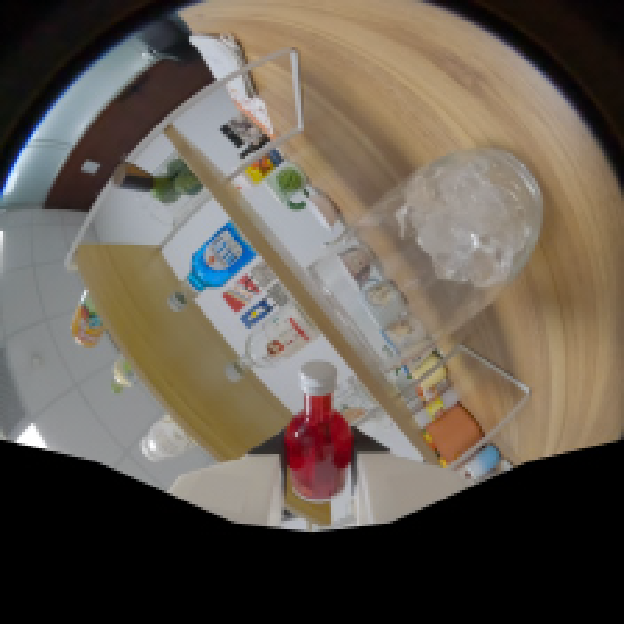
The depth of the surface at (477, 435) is 55.0 cm.
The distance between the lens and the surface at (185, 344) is 27.9 cm.
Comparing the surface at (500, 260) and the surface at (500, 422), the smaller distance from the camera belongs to the surface at (500, 260).
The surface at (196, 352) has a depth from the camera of 28.9 cm.
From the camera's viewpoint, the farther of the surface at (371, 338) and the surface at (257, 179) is the surface at (257, 179).
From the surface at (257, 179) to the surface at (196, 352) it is 48.7 cm.
